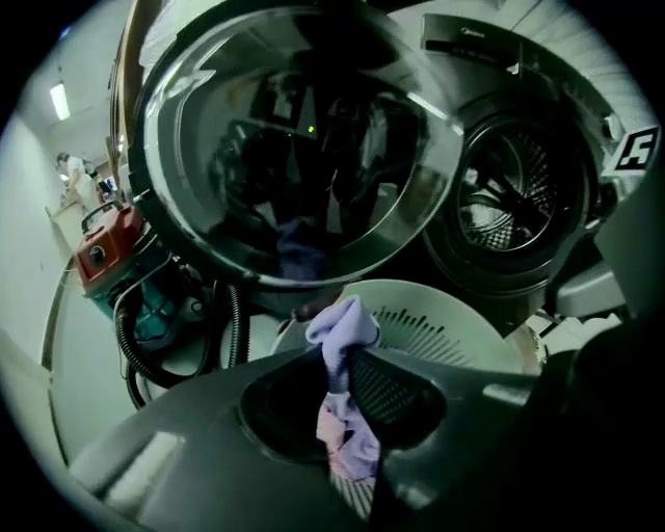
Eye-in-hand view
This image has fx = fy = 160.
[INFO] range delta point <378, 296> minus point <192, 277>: -24.8 cm
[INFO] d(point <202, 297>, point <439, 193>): 68.1 cm
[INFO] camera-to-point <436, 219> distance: 33.1 cm
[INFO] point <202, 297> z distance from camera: 45.0 cm
